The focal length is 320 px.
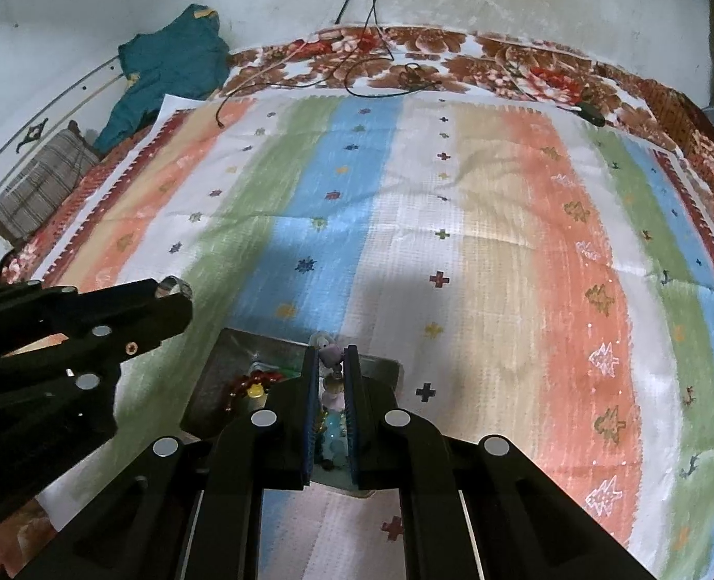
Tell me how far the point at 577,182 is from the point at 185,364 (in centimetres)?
56.5

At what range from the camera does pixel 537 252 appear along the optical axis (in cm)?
31.3

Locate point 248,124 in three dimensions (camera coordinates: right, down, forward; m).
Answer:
(-0.212, -0.332, 0.548)

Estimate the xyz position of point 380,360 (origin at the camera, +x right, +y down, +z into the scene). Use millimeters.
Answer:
(16, 46, 207)

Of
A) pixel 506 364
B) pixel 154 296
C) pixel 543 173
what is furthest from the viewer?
pixel 543 173

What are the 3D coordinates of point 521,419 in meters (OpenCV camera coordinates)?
(0.138, 0.108, 0.224)

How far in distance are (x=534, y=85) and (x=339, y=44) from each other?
549 millimetres

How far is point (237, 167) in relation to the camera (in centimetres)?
46.4

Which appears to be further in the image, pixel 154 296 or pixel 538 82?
pixel 538 82

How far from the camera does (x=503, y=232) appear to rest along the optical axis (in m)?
0.331

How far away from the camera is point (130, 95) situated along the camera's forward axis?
60.9 centimetres

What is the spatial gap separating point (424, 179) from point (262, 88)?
1.784ft

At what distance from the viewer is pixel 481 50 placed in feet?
1.980

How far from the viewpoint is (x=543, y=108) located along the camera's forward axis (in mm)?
507

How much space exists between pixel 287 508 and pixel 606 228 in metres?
0.477

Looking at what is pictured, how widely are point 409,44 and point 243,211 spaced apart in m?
0.693

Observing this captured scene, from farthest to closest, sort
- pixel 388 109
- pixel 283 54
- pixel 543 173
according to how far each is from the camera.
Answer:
pixel 283 54 → pixel 388 109 → pixel 543 173

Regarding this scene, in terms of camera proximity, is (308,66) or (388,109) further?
(308,66)

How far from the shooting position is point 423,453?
0.063m

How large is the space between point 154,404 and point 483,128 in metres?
0.609

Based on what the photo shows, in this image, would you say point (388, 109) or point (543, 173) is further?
point (388, 109)

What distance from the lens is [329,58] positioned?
0.692 meters

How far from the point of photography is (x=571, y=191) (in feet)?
1.195
